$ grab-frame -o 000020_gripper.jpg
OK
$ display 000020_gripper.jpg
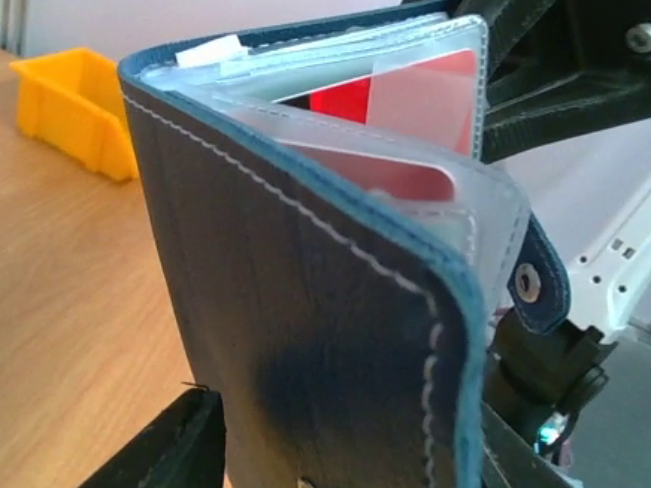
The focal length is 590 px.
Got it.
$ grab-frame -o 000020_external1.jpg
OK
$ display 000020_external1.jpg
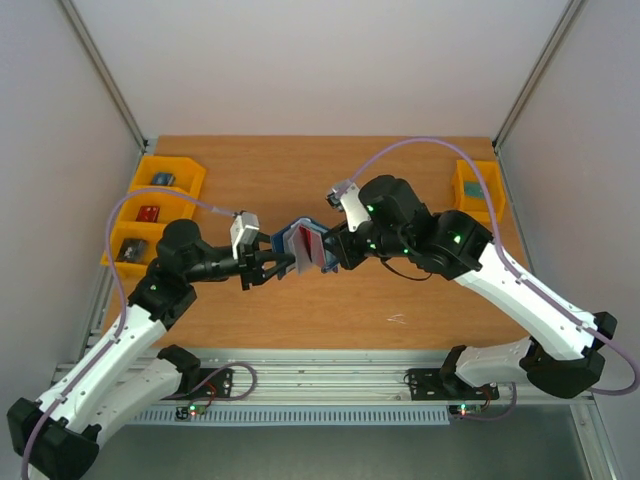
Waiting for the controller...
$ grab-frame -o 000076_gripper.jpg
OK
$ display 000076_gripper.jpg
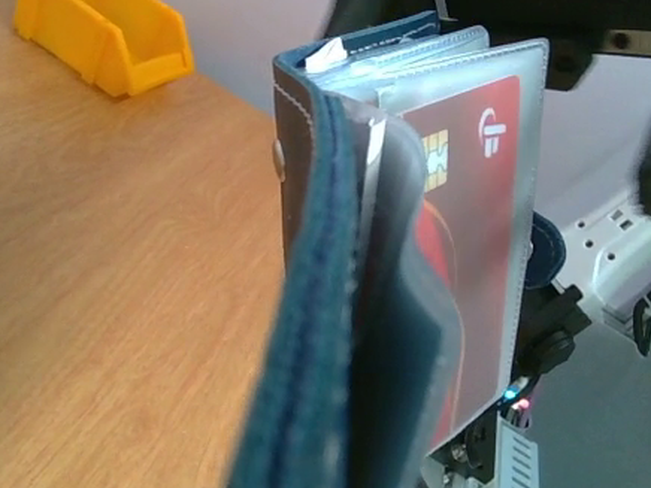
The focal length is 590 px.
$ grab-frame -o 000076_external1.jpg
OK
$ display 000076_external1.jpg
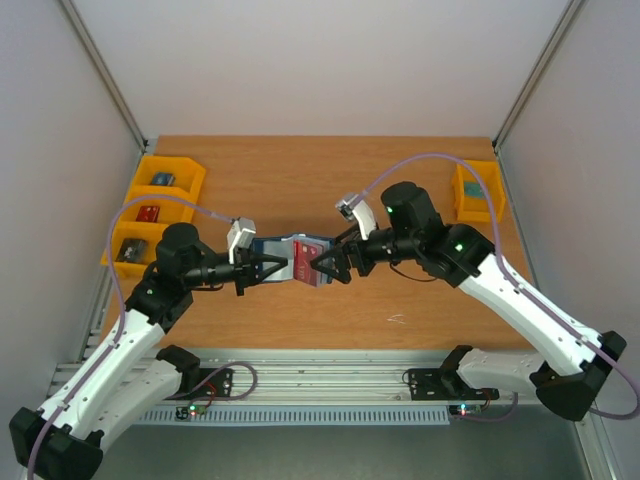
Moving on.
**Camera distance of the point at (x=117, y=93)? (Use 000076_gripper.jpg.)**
61.7 cm

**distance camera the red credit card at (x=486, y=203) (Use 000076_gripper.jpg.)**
11.7 cm

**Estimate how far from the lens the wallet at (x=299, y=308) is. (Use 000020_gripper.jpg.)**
6.6 cm

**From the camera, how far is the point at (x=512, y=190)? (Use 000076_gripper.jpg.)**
12.1 cm

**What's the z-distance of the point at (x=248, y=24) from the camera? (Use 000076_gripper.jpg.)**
75.1 cm

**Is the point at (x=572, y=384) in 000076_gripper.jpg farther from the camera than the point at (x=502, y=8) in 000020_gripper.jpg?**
yes

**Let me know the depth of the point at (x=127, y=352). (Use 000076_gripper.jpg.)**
41.7 cm

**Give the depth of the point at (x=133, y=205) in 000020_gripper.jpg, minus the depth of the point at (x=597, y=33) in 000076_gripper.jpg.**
45.2 cm

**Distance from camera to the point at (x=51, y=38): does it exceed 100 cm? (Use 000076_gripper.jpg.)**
no

